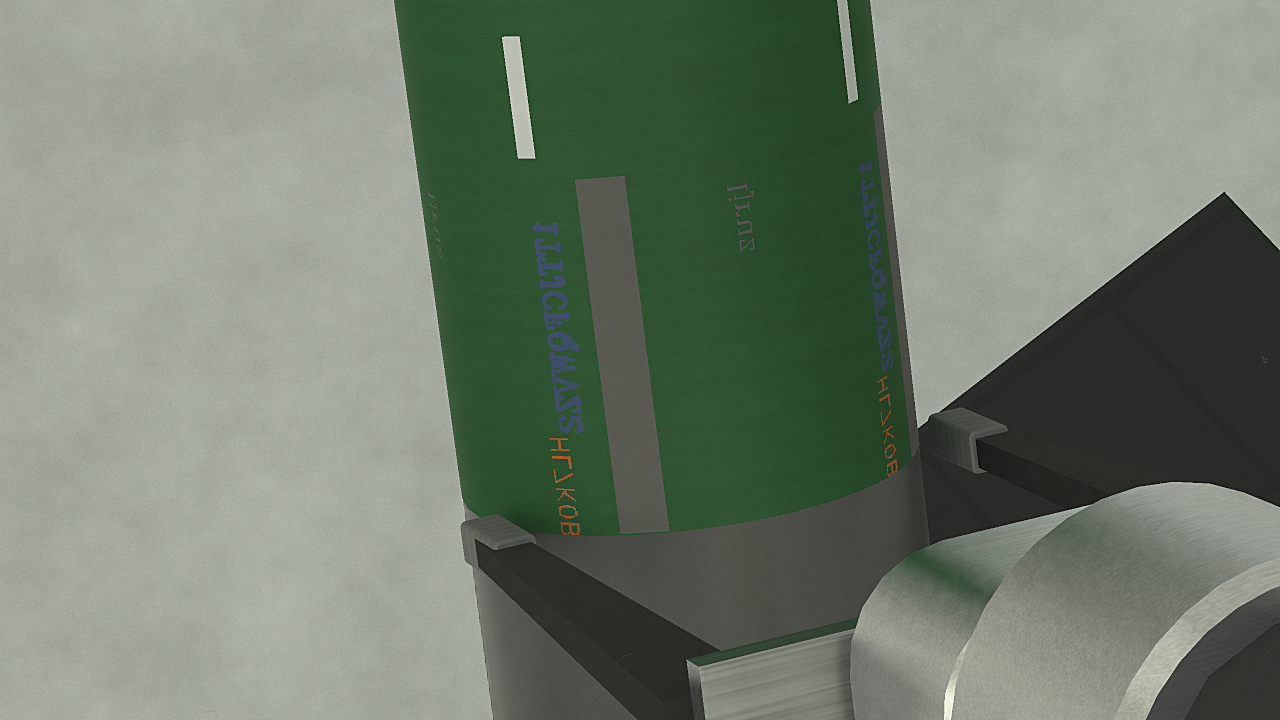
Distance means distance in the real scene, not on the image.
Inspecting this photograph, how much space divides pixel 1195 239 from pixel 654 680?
347 mm

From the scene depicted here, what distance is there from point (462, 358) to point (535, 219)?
0.038 metres

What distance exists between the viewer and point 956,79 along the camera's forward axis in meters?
1.849

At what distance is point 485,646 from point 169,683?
2.988 ft

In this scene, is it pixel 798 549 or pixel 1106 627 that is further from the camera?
pixel 798 549

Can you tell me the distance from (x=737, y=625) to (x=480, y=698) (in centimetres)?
93.6

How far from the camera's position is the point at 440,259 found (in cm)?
83.0

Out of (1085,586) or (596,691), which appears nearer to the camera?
(1085,586)

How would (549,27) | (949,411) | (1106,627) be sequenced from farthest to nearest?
1. (949,411)
2. (549,27)
3. (1106,627)

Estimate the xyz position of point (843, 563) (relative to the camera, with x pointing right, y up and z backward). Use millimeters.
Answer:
(38, -38, -824)

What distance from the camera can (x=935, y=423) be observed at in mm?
855

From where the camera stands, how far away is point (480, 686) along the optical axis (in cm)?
174.9

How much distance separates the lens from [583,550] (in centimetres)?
82.0

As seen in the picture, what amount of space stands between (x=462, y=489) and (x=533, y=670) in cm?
3.9

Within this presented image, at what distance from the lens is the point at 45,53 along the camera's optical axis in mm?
1855

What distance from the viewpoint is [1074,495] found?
806 millimetres

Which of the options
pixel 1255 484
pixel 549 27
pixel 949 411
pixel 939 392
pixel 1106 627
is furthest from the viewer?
pixel 939 392

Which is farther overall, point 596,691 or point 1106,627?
point 596,691

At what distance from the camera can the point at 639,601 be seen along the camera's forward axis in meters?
0.818

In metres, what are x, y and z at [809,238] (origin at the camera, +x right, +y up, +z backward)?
(0.031, 0.022, -0.810)

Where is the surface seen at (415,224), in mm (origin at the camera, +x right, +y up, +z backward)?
(-92, 55, -1825)

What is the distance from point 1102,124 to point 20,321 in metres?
0.450

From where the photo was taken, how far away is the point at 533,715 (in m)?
0.840
